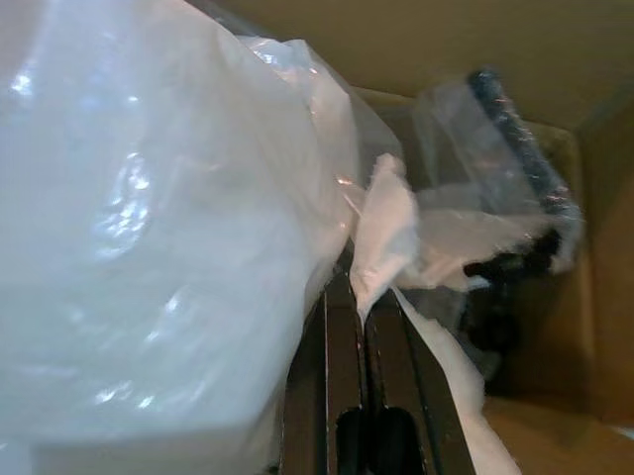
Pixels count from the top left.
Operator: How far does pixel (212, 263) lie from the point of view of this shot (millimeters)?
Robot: Around 73 millimeters.
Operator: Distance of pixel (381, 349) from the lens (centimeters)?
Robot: Around 7.3 centimeters.
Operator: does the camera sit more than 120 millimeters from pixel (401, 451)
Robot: No.
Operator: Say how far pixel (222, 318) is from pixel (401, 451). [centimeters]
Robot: Around 3.8 centimeters.
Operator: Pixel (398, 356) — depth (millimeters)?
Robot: Around 72 millimeters.
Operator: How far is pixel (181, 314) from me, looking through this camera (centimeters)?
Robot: Around 6.6 centimeters.
